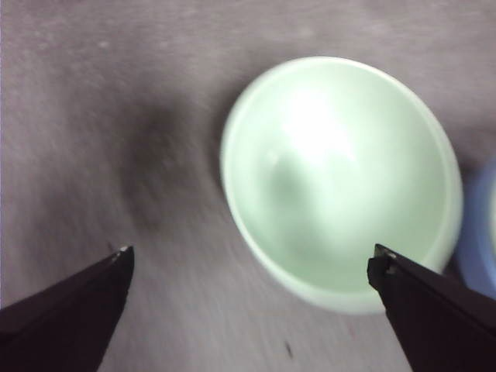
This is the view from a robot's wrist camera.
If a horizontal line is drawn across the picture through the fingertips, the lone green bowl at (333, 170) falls above it.
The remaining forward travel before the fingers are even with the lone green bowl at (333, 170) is 12.6 cm.
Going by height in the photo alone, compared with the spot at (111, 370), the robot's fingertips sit higher.
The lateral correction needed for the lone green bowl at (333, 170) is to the right.
